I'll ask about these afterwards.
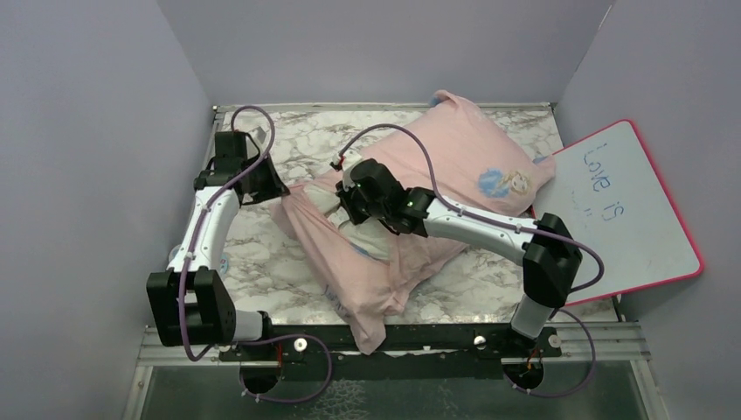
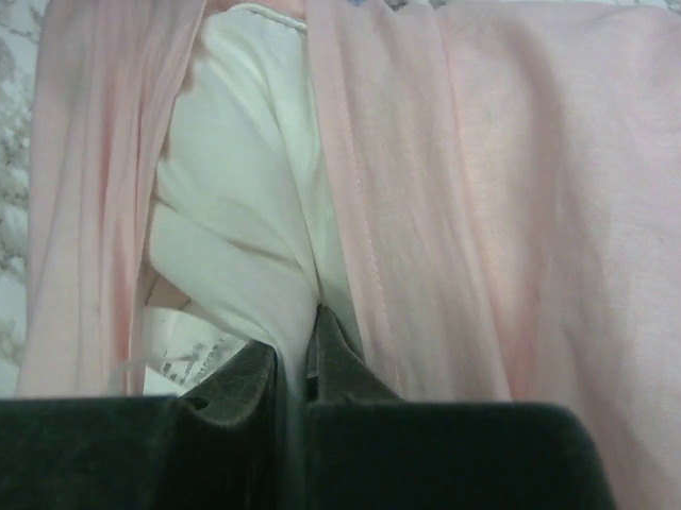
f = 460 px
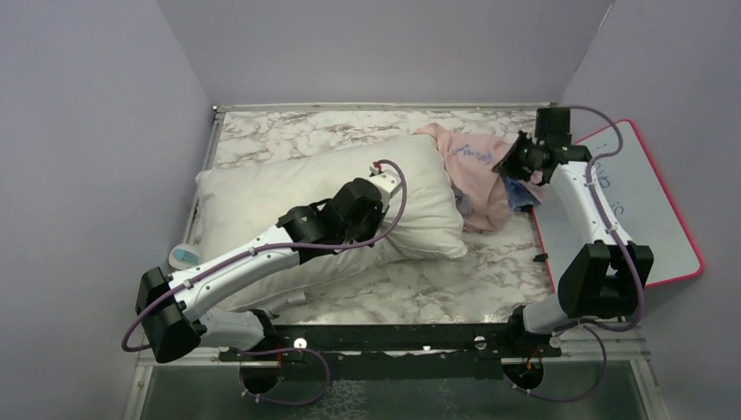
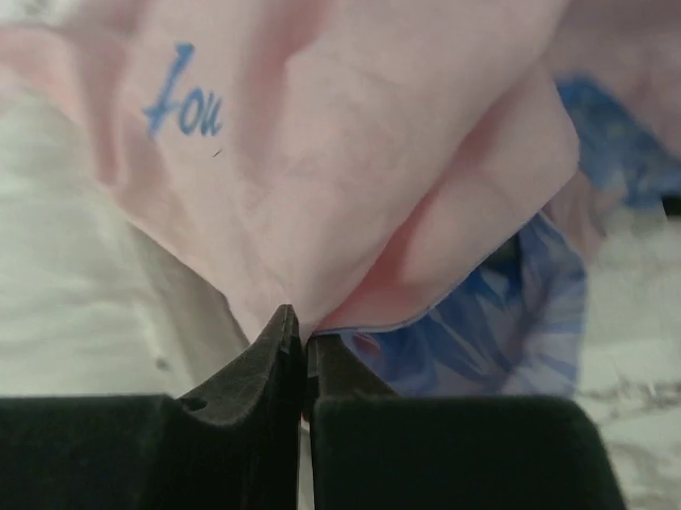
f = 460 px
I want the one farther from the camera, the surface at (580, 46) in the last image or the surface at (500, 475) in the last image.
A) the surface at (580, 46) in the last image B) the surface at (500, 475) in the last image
A)
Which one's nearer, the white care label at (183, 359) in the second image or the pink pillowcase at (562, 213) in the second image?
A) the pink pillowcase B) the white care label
B)
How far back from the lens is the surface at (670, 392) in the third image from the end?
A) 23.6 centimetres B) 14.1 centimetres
B)
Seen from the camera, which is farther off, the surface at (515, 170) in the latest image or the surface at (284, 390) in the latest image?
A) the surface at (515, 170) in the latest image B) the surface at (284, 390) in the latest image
A)
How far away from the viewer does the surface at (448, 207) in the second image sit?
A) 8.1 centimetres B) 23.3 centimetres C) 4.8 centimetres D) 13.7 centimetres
D)
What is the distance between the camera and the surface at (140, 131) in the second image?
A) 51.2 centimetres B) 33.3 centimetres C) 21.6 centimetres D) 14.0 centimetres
D)
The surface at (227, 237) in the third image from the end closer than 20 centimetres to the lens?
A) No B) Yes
B)
